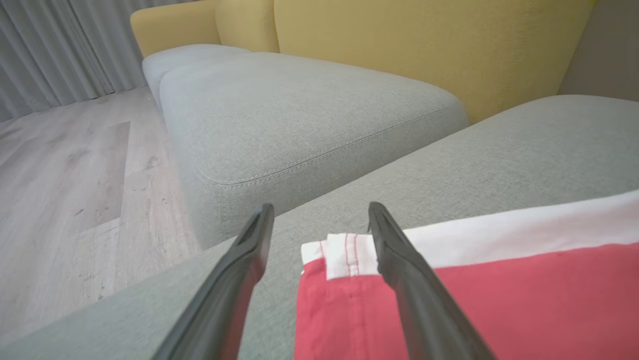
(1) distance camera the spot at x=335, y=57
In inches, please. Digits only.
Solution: 35.2
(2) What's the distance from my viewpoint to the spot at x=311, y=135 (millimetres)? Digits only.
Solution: 373
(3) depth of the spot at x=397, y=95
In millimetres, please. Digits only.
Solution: 466
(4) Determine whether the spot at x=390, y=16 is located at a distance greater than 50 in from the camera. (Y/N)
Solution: N.
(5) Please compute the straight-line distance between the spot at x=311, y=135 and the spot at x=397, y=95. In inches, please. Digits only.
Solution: 8.3
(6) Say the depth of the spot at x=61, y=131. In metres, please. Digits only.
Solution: 1.662
